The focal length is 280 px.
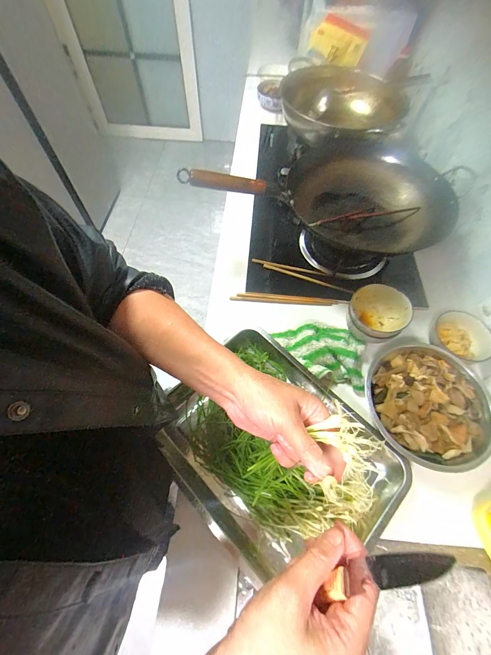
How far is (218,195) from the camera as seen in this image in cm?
191.1

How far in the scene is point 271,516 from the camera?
0.45 meters

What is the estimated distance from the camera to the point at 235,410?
287 millimetres

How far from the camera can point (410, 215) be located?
67.1cm

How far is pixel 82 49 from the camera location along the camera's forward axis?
74.95 inches

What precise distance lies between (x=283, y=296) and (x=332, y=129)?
1.592 ft

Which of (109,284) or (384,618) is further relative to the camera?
(384,618)

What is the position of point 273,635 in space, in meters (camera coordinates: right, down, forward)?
(0.018, 0.198, 0.184)

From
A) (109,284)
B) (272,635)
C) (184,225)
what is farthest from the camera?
(184,225)

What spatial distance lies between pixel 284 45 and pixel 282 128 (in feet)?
4.17

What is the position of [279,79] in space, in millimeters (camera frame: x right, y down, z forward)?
(142, -1052, 1208)

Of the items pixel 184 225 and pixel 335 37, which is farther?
pixel 184 225

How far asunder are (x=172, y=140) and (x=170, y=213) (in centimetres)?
75.6

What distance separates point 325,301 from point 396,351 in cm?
19.3

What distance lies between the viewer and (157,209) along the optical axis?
7.285 ft

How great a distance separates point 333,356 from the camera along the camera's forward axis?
0.57m

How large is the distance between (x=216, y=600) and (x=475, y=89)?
1149 mm

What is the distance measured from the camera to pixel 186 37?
1.93m

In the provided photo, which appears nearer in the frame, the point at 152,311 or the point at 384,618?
the point at 152,311

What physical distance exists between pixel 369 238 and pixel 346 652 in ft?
2.37

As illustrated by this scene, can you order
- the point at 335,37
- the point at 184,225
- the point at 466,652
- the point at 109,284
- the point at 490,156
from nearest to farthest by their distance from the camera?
the point at 109,284
the point at 466,652
the point at 490,156
the point at 335,37
the point at 184,225

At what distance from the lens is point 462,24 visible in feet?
2.45

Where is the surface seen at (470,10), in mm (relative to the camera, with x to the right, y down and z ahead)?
(559, -788, 708)
